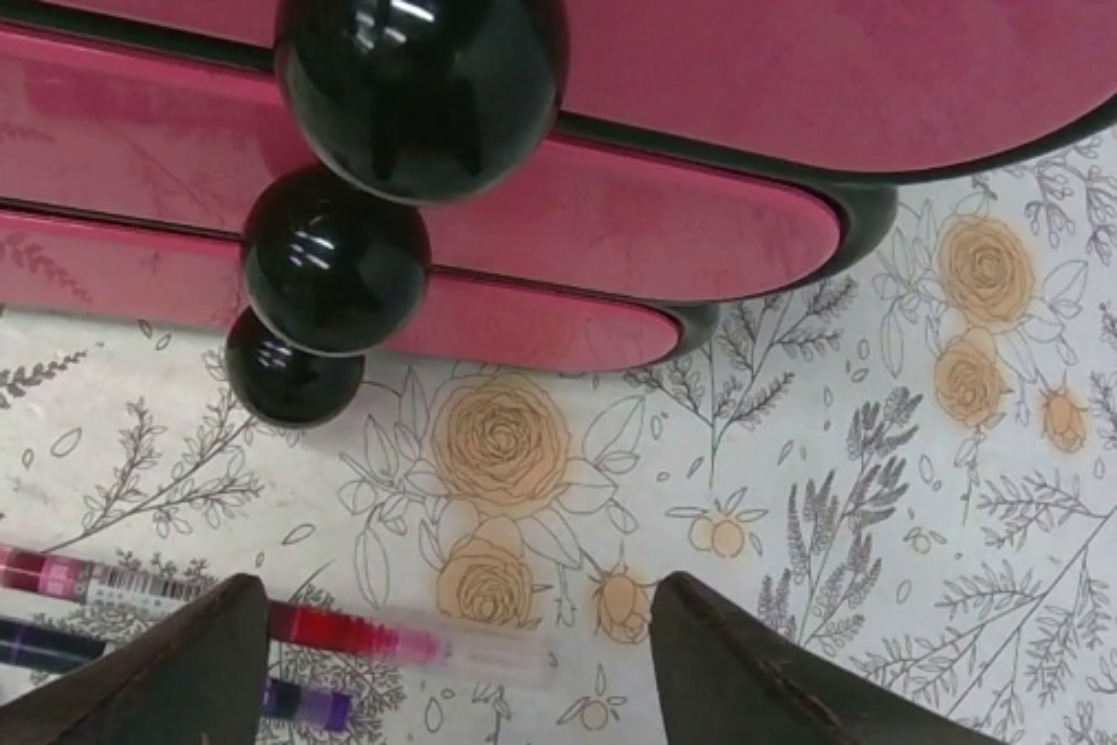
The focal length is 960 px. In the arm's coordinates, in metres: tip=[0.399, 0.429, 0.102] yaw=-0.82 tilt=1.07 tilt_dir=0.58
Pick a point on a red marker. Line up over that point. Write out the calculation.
Red marker: pixel (463, 649)
Spot straight below the gripper: (358, 611)
Gap right in the picture: about 0.027 m
Gap up in the picture: about -0.010 m
Picture right, in the arm's axes = (cos(yaw), sin(yaw)) = (cos(-0.82), sin(-0.82)) = (0.682, -0.731)
Picture up, in the arm's axes = (-sin(yaw), cos(yaw)) = (0.731, 0.682)
Move = gap right * picture right + gap up * picture up = 0.027 * (0.682, -0.731) + (-0.010) * (0.731, 0.682) = (0.011, -0.027) m
Goal = tip + move = (0.399, 0.429) + (0.011, -0.027) = (0.410, 0.402) m
Length of the move = sqrt(0.011^2 + (-0.027)^2) = 0.029 m
Lined up before the move (within 0.02 m)? 0.029 >= 0.02, so no
